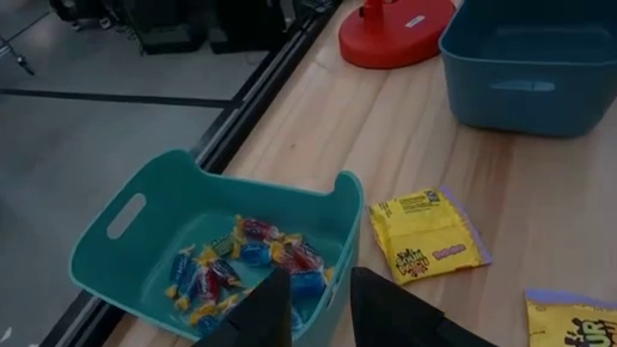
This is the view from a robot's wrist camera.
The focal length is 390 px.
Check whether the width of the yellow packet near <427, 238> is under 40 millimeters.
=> no
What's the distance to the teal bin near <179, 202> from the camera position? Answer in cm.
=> approximately 36.8 centimeters
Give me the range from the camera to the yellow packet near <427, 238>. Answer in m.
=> approximately 0.297 meters
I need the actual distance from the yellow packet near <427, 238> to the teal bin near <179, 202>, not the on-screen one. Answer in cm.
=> approximately 22.2 centimeters
